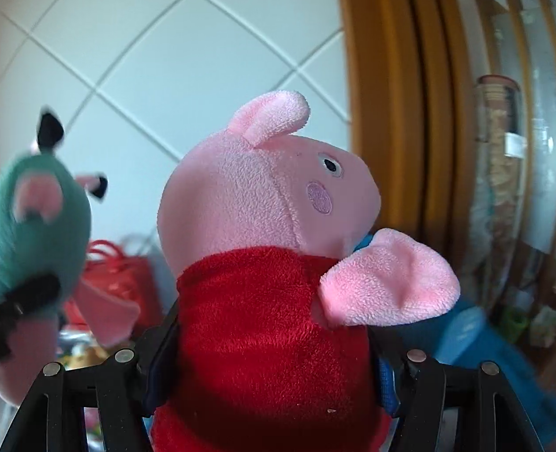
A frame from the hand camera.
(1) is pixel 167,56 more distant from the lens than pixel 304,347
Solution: yes
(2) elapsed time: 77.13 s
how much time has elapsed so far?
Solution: 77.13 seconds have elapsed.
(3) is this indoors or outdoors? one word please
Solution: indoors
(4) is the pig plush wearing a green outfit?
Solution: no, its outfit is red
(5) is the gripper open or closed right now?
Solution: it's open, with its jaws apart around the plush.
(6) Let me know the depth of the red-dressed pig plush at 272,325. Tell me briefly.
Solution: It's about 3.2 inches away.
